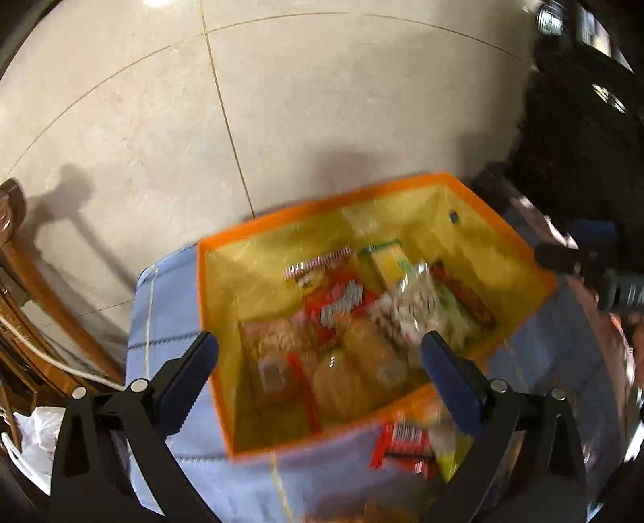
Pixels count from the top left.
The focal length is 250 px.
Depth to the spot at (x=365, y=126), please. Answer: approx. 30.1 cm
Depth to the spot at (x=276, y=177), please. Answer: approx. 33.3 cm
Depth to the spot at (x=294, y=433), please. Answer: approx. 20.2 cm
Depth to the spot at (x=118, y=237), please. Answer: approx. 31.6 cm
